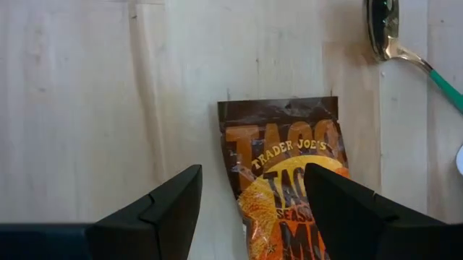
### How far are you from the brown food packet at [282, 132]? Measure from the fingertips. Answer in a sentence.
The gap from the gripper tips to the brown food packet at [282, 132] is around 3.0 cm.

